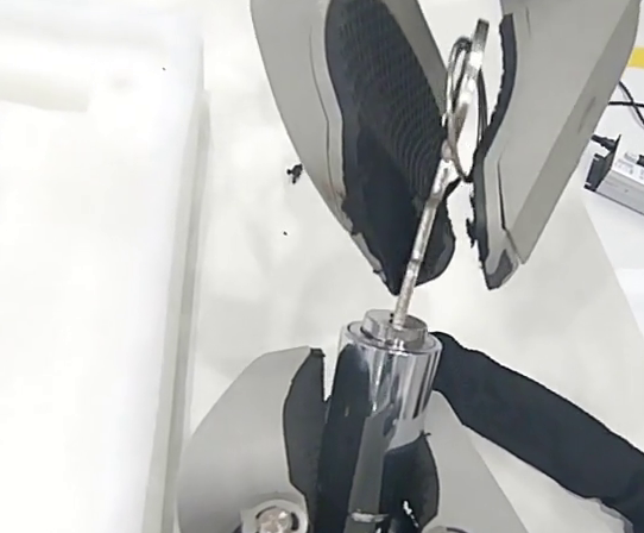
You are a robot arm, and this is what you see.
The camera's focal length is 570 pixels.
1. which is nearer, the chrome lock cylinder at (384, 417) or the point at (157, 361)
the chrome lock cylinder at (384, 417)
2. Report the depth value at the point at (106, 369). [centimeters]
20 centimeters
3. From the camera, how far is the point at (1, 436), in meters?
0.18 meters
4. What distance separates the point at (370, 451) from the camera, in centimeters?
10 centimeters
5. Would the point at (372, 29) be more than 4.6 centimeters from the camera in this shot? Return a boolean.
true
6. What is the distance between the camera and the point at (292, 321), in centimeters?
28 centimeters
